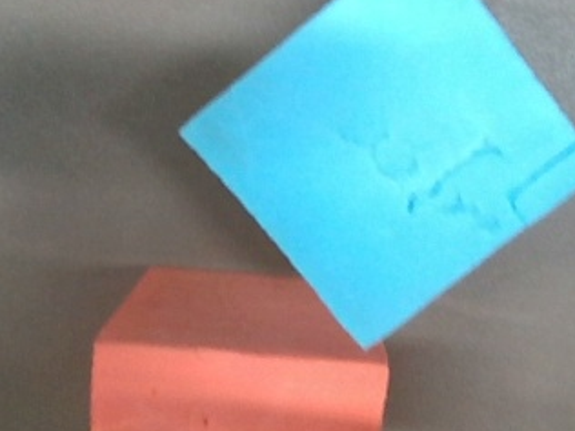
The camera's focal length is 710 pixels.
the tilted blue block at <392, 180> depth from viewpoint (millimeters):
137
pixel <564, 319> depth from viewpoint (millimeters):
202
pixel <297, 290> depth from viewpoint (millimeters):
193
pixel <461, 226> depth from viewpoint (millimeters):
139
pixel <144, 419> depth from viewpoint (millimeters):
147
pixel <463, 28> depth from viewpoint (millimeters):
131
